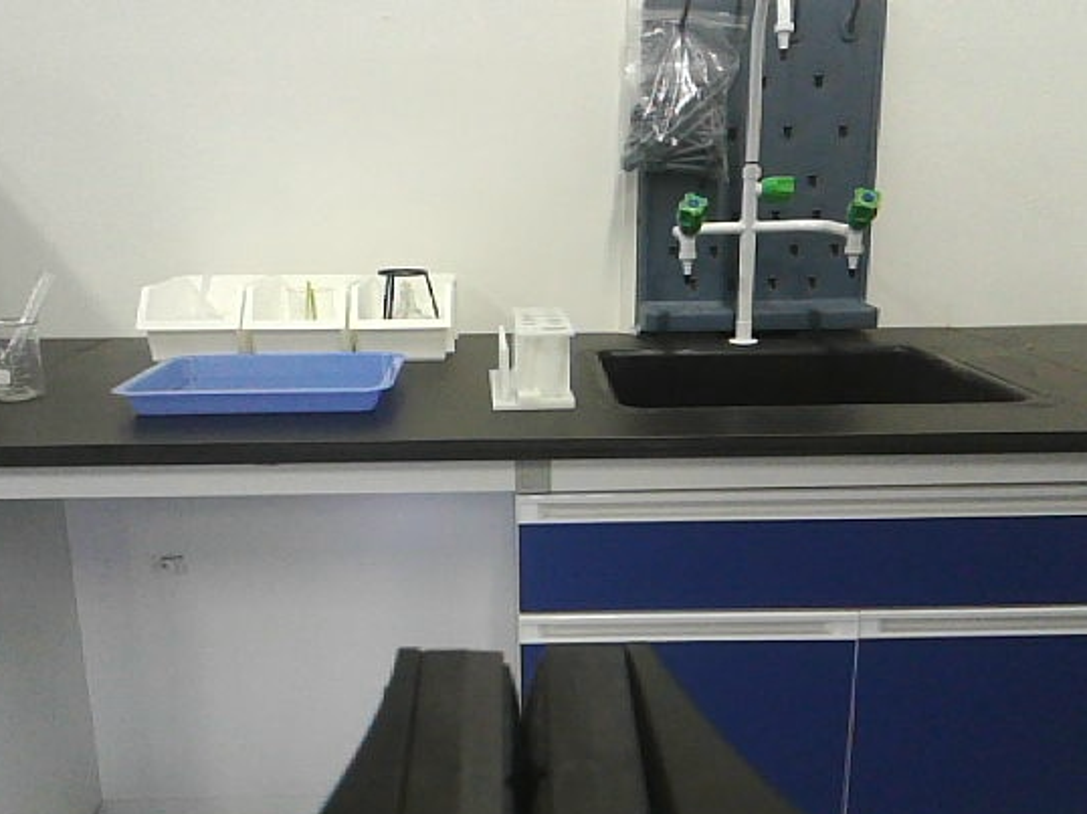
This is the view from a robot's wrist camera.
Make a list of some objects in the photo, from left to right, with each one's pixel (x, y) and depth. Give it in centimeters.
white plastic bin: [188, 314], 163.4 cm
white plastic bin: [279, 312], 160.9 cm
blue plastic tray: [336, 380], 139.4 cm
white plastic bin: [415, 332], 150.4 cm
white plastic holder: [534, 374], 121.2 cm
clear plastic bag: [687, 63], 160.0 cm
grey pegboard drying rack: [823, 97], 164.0 cm
black sink: [869, 374], 157.7 cm

